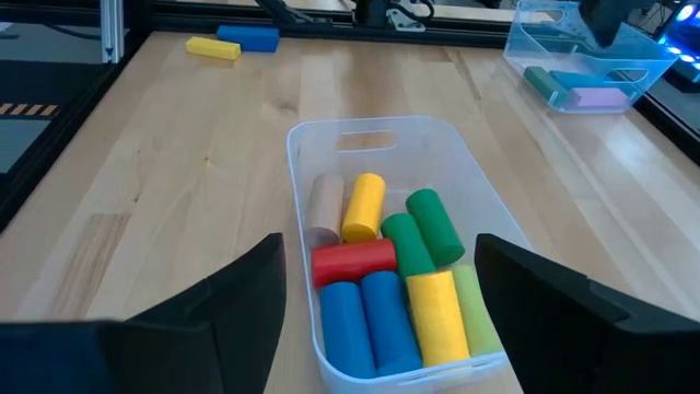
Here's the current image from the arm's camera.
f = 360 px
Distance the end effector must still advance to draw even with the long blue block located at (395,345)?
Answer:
75mm.
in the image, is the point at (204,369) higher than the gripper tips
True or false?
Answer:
False.
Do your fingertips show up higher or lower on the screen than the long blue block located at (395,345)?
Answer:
Higher.
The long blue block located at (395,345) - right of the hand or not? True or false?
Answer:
True.
